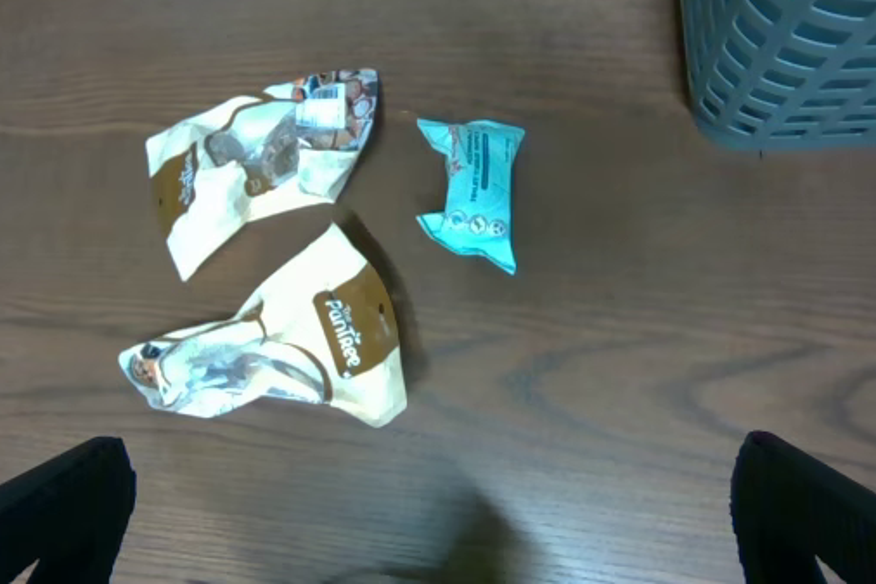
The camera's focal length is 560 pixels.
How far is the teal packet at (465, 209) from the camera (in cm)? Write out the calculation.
True span ≈ 10.5 cm
Edges: (462, 256), (471, 123)
Span in the image = √((471 − 462)² + (256 − 123)²) = 133 px
Depth = focal length × true span ÷ span in the image = 560 × 10.5 ÷ 133 = 44.2 cm
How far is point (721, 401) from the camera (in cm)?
38.6
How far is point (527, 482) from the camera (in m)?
0.40
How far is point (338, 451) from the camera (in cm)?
42.7
